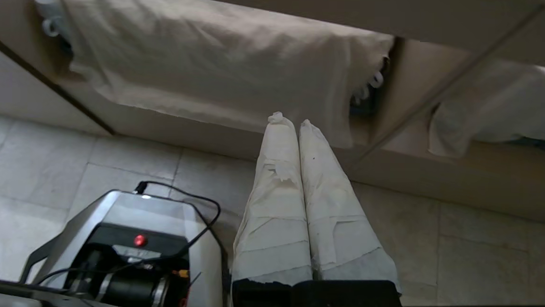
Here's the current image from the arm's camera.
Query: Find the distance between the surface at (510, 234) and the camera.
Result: 112.2 centimeters
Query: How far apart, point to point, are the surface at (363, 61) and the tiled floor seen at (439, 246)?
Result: 82.7 centimeters
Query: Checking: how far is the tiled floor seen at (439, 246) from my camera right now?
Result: 110.8 centimeters
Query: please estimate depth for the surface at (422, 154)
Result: 76.3 centimeters
